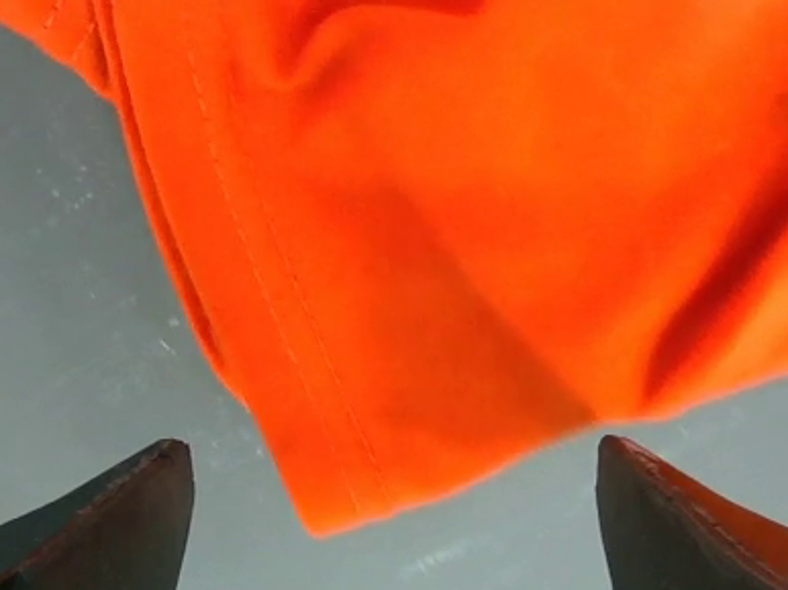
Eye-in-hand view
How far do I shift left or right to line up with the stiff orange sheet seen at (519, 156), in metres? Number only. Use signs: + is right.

0.021

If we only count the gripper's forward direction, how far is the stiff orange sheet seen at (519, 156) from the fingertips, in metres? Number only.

0.030

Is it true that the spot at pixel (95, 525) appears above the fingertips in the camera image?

no

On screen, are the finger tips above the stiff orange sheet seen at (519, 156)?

no

